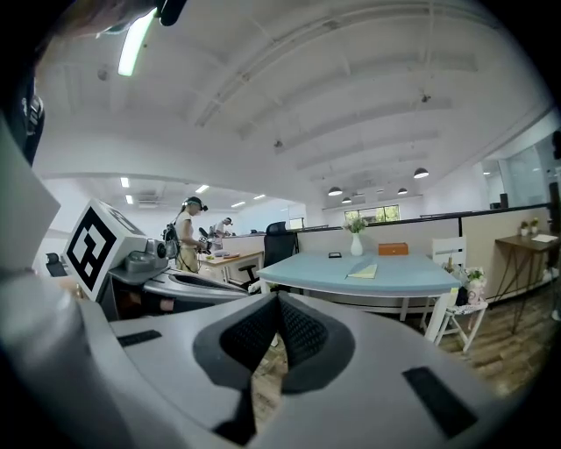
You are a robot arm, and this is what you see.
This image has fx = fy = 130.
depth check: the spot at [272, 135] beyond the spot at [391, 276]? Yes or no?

yes

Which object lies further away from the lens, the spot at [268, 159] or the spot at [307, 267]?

the spot at [268, 159]

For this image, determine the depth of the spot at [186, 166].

2.02 metres

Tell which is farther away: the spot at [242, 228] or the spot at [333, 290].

the spot at [242, 228]

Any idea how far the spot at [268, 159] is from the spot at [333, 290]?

3.87 metres

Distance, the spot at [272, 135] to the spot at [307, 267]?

3.43 metres

